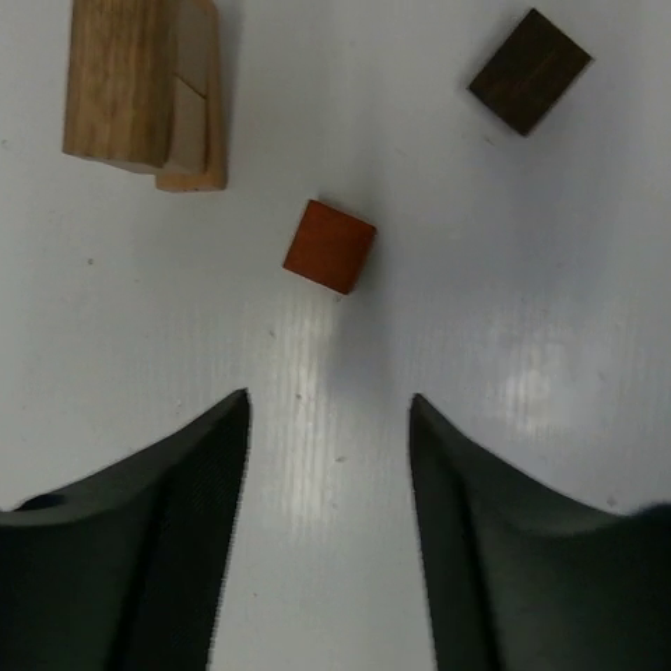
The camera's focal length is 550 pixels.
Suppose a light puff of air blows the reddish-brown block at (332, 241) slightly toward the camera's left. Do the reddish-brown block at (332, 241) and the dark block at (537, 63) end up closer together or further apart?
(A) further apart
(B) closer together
(A) further apart
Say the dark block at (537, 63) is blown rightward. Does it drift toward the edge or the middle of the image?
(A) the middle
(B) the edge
(B) the edge
